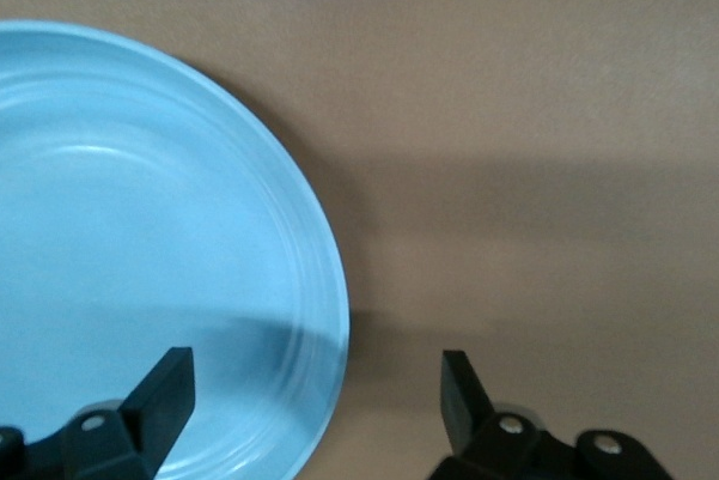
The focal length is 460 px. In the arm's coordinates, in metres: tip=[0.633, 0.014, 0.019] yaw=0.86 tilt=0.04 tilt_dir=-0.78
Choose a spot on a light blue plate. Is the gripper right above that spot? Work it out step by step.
Light blue plate: pixel (142, 223)
Going straight down, the gripper lands at: (322, 357)
Offset right in the picture ≈ -0.066 m
Offset up in the picture ≈ 0.050 m
Picture right, in the arm's axes = (cos(yaw), sin(yaw)) = (cos(0.86), sin(0.86)) = (0.652, 0.758)
Picture up, in the arm's axes = (-sin(yaw), cos(yaw)) = (-0.758, 0.652)
Move = offset right × picture right + offset up × picture up = -0.066 × (0.652, 0.758) + 0.050 × (-0.758, 0.652) = (-0.081, -0.017) m
New position = tip + move = (0.633, 0.014) + (-0.081, -0.017) = (0.552, -0.003) m
Length of the move = √((-0.081)² + (-0.017)²) = 0.083 m
Lined up (within 0.02 m)? 0.083 ≥ 0.02, so no
